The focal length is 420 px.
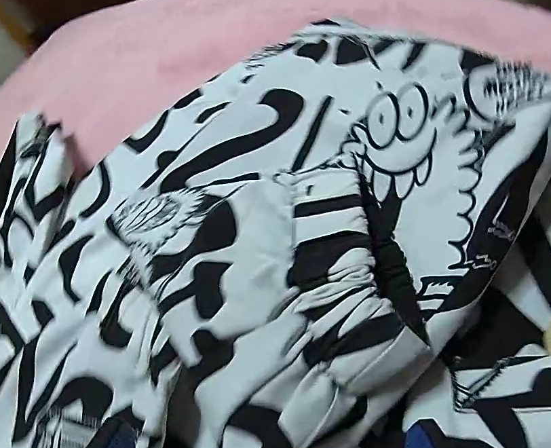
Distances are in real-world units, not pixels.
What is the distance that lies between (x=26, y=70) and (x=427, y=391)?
113.4 cm

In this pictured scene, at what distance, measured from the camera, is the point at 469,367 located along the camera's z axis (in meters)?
0.159

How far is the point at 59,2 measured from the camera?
208.0cm

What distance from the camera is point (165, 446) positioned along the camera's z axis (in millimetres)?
183

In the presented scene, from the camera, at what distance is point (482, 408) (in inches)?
5.54

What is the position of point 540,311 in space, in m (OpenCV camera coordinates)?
(0.121, 0.034, 0.160)

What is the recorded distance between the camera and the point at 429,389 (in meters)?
0.157

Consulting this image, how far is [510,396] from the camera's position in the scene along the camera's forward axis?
138mm

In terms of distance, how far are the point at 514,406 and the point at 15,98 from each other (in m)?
0.940

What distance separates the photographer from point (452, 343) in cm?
16.7

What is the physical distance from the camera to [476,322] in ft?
0.559

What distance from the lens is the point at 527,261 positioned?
177mm

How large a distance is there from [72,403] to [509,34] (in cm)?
45.7

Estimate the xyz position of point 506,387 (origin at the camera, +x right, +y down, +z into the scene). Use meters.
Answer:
(0.095, 0.061, 0.142)

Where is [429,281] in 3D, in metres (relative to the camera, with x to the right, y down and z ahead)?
(0.068, 0.023, 0.177)
